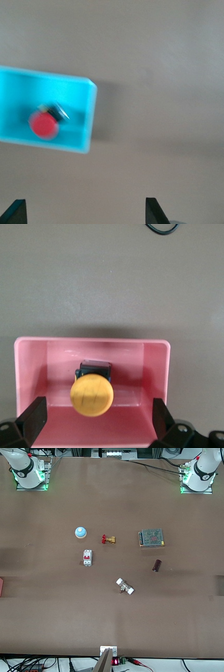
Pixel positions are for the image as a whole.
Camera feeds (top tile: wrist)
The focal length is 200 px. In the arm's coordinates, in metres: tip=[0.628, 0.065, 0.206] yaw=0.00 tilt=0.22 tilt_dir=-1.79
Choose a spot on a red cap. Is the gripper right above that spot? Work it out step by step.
Red cap: pixel (44, 125)
Going straight down, the gripper lands at: (99, 125)
Gap right in the image ≈ -0.074 m
Gap up in the image ≈ 0.027 m
Image right, in the arm's axes = (cos(yaw), sin(yaw)) = (cos(0.00), sin(0.00)) = (1.000, 0.000)
Image up, in the arm's axes = (-sin(yaw), cos(yaw)) = (0.000, 1.000)
Move = gap right × image right + gap up × image up = -0.074 × (1.000, 0.000) + 0.027 × (0.000, 1.000) = (-0.074, 0.027) m
Target = tip + move = (0.628, 0.065) + (-0.074, 0.027) = (0.554, 0.092) m
Distance to move = √((-0.074)² + 0.027²) = 0.079 m
Lined up (within 0.02 m)? 0.079 ≥ 0.02, so no
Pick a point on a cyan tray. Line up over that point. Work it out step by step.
Cyan tray: pixel (80, 91)
Going straight down, the gripper lands at: (99, 125)
Gap right in the image ≈ -0.032 m
Gap up in the image ≈ 0.063 m
Image right, in the arm's axes = (cos(yaw), sin(yaw)) = (cos(0.00), sin(0.00)) = (1.000, 0.000)
Image up, in the arm's axes = (-sin(yaw), cos(yaw)) = (0.000, 1.000)
Move = gap right × image right + gap up × image up = -0.032 × (1.000, 0.000) + 0.063 × (0.000, 1.000) = (-0.032, 0.063) m
Target = tip + move = (0.628, 0.065) + (-0.032, 0.063) = (0.596, 0.128) m
Distance to move = √((-0.032)² + 0.063²) = 0.071 m
Lined up before the move (within 0.02 m)? 0.071 ≥ 0.02, so no
